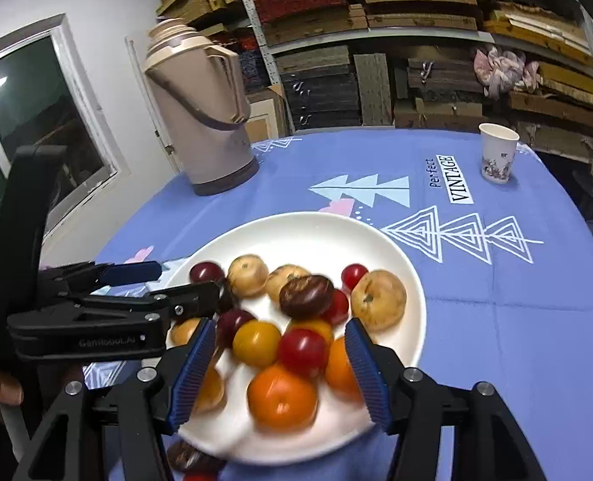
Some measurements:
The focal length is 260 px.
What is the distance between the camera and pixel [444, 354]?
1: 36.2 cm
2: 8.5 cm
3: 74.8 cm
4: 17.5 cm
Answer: 4
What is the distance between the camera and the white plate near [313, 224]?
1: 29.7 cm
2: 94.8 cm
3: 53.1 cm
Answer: 1
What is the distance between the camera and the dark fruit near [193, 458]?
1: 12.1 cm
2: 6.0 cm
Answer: 1
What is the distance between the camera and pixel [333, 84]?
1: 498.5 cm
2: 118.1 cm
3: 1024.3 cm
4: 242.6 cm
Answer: 2
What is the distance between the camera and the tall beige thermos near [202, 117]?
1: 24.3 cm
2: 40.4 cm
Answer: 2
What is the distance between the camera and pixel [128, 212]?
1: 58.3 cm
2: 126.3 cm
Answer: 2
